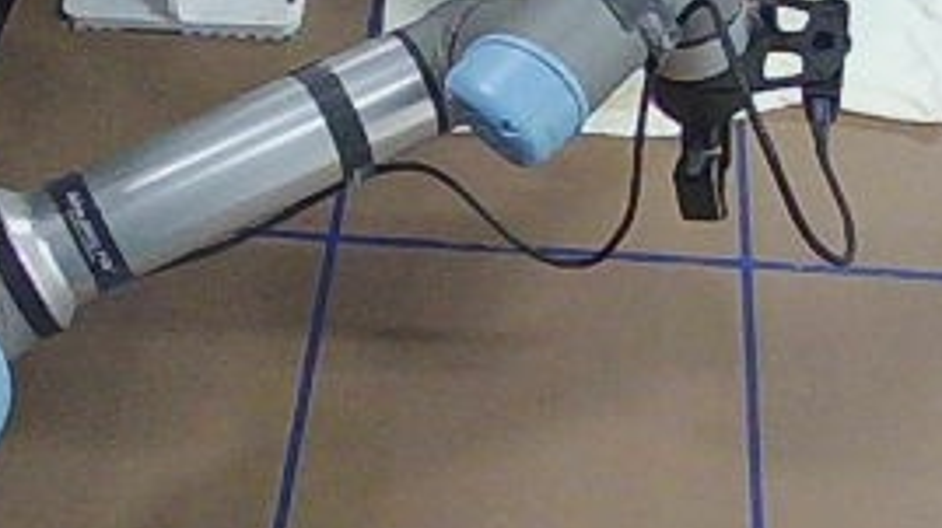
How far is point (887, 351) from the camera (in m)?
1.182
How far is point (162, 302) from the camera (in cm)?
120.3
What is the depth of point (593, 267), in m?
1.228
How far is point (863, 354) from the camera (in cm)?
118.0
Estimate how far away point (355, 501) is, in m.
1.089
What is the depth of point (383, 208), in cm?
127.2
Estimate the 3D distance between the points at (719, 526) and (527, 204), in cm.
37.6
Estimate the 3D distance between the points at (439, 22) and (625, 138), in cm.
52.5
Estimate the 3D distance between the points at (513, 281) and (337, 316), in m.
0.167
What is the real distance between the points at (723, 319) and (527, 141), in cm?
53.3
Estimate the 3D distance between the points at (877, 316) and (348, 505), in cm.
51.3
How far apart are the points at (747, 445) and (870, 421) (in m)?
0.114
